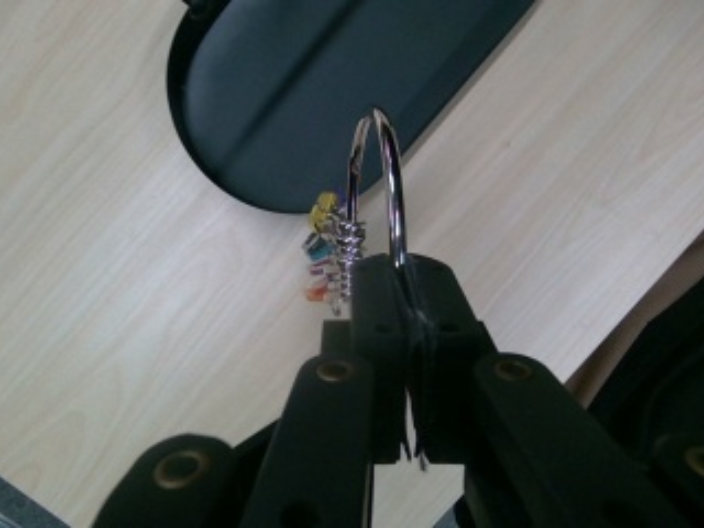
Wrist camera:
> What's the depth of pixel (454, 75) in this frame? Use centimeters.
32.0 cm.
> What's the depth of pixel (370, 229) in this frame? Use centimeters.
32.9 cm.
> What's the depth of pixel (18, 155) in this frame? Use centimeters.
31.0 cm.
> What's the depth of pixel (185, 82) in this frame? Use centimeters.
30.9 cm.
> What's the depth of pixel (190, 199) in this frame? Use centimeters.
32.0 cm.
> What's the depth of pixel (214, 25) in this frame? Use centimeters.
30.6 cm.
